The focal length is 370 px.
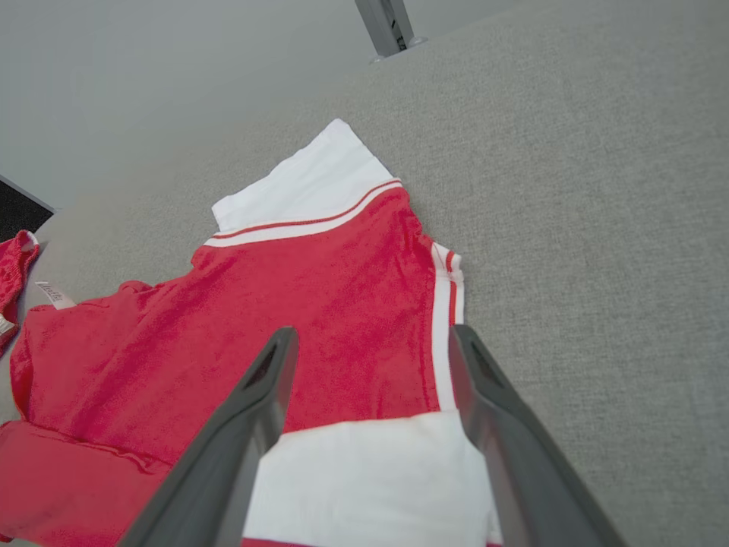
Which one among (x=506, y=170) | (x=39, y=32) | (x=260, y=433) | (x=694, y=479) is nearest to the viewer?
(x=260, y=433)

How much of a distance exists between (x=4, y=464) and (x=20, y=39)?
740 millimetres

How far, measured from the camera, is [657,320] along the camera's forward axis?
152 millimetres

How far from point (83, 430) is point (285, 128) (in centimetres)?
30.8

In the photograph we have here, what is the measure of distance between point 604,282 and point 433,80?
22.2cm

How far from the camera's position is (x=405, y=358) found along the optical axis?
0.185 meters

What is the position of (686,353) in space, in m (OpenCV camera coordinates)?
(0.127, 0.031, 0.142)

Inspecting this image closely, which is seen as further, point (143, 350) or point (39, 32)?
point (39, 32)

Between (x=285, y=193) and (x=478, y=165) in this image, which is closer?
(x=478, y=165)

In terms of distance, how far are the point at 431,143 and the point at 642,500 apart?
22.6 cm

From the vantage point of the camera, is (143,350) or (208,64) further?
(208,64)

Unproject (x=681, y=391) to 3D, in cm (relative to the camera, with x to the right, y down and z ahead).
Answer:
(12.2, 4.5, 13.6)

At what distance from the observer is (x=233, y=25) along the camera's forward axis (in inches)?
24.26

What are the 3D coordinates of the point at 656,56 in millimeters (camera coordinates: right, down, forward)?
(177, -132, 229)

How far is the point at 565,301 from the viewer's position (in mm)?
170

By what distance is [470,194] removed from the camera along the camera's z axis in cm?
22.4

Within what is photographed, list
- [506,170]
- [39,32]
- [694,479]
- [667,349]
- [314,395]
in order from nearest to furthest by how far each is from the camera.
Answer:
[694,479] < [667,349] < [314,395] < [506,170] < [39,32]

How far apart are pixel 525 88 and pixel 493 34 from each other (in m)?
0.100

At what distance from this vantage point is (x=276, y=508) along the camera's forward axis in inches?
6.47

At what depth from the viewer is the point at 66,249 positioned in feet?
1.533

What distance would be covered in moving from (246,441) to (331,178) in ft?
0.780

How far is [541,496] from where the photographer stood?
5.9 cm

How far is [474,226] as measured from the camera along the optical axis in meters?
0.211
